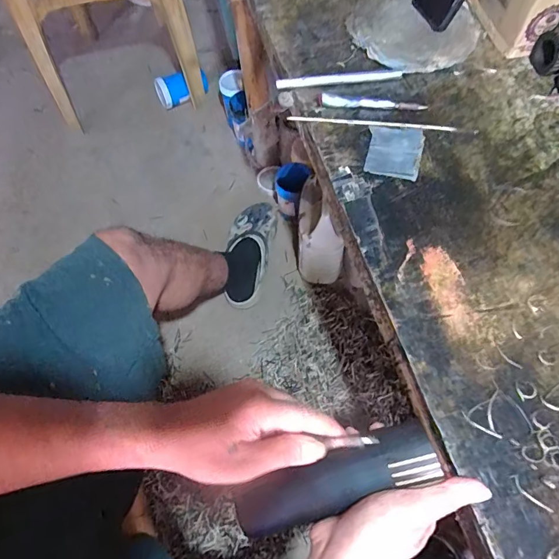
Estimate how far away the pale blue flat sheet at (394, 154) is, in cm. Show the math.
Edge pixels: (368, 148), (422, 157)
Physical size across the line of sight ≈ 6.4 cm
Size in pixels = √((422 - 368)² + (157 - 148)²) = 55 px
Focal length ≈ 420 px
Distance from the camera = focal length · physical size / size in pixels = 420 · 6.4 / 55 = 48.9 cm
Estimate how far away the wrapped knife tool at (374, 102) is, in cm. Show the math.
Edge pixels: (320, 99), (425, 110)
Physical size across the line of sight ≈ 13.2 cm
Size in pixels = √((425 - 320)² + (110 - 99)²) = 106 px
Distance from the camera = focal length · physical size / size in pixels = 420 · 13.2 / 106 = 52.3 cm
